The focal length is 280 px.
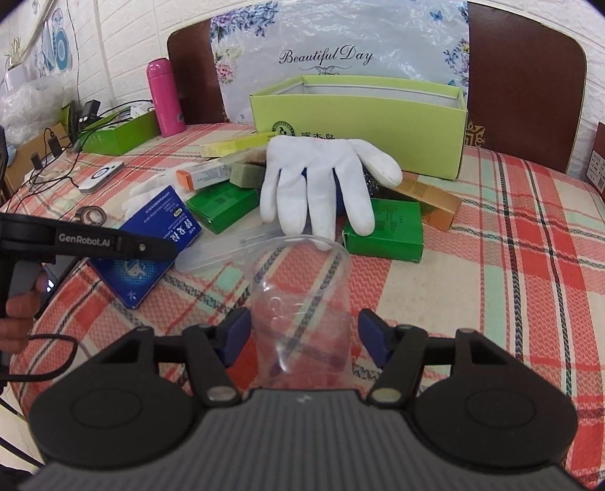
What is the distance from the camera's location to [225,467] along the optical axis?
0.113ft

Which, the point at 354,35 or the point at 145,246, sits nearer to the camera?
the point at 145,246

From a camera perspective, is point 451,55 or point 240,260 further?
point 451,55

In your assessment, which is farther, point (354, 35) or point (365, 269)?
point (354, 35)

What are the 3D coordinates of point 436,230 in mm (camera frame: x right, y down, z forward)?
(124, -12, 241)

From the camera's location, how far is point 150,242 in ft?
0.607

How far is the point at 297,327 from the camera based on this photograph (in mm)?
128

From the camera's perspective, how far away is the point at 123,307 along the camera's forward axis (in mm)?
202

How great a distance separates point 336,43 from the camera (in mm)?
377

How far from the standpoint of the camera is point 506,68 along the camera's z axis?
276mm

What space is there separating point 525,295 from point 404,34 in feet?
1.289

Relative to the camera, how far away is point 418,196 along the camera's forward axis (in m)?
0.244

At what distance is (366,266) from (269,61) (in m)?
0.443

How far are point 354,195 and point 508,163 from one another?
0.292 meters

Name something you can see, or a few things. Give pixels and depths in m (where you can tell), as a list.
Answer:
- open lime-green box (359, 121): 0.302 m
- clear plastic cup (301, 302)

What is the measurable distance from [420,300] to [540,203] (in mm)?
235

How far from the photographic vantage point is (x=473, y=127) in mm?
366

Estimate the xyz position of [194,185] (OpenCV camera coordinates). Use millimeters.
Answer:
(-115, -62, 280)
